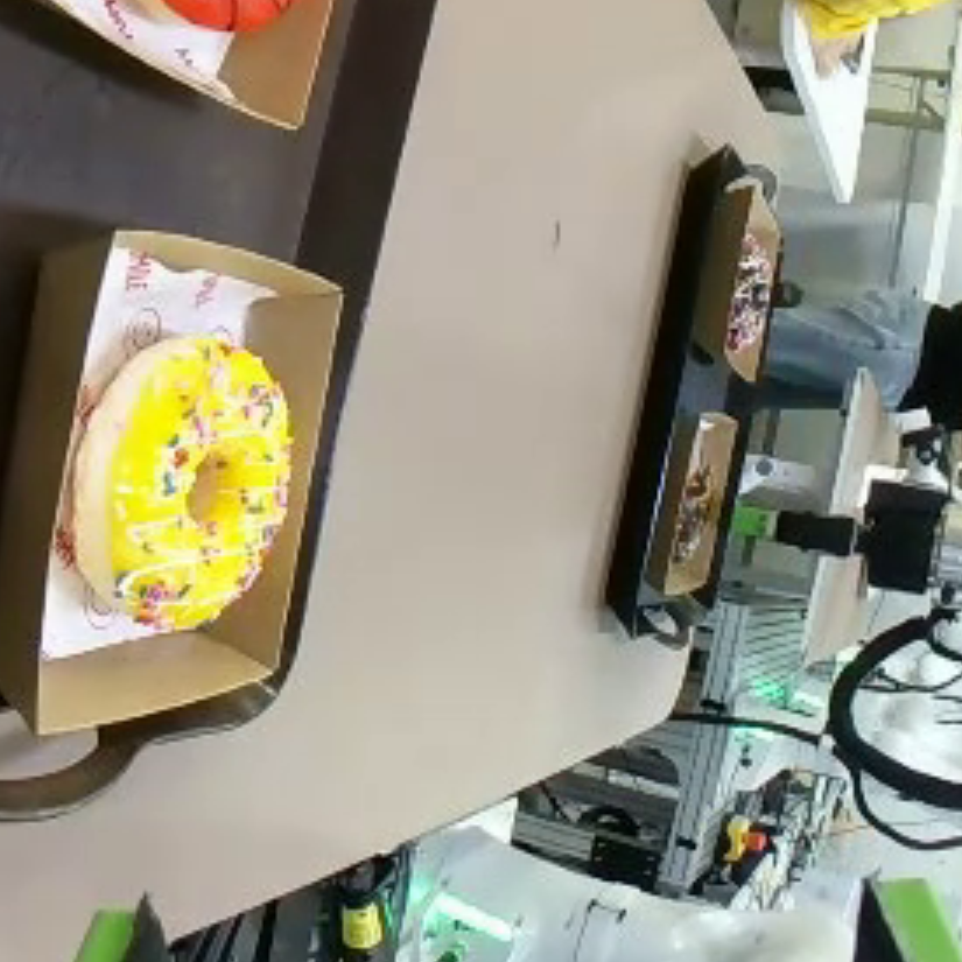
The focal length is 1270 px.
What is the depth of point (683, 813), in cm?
268.2
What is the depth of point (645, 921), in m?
1.106
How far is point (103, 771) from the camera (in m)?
0.375
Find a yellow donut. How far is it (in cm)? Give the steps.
Pixel: (187, 442)
Edges: (180, 337), (180, 627)
Apparent span = 627 - 337 = 290 px
Physical span ~ 9.3 cm
Distance = focal length * physical span / apparent span = 1270 * 9.3 / 290 = 40.7 cm
